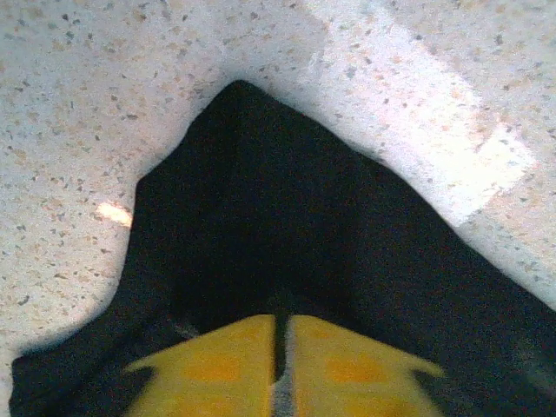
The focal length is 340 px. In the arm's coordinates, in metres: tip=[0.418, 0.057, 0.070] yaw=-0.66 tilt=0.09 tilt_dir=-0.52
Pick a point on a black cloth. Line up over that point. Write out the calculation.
Black cloth: pixel (261, 210)
Going straight down, the gripper lands at: (271, 231)
Error right in the image ≈ -0.004 m
Error up in the image ≈ 0.010 m
Image right, in the arm's axes = (cos(yaw), sin(yaw)) = (cos(-0.66), sin(-0.66)) = (0.790, -0.613)
Image up, in the arm's axes = (-sin(yaw), cos(yaw)) = (0.613, 0.790)
Move = error right · image right + error up · image up = -0.004 · (0.790, -0.613) + 0.010 · (0.613, 0.790) = (0.003, 0.010) m
New position = tip + move = (0.418, 0.057) + (0.003, 0.010) = (0.421, 0.067) m
Distance to move = √(0.003² + 0.010²) = 0.010 m
Lined up before moving (within 0.02 m)? 0.010 < 0.02, so yes
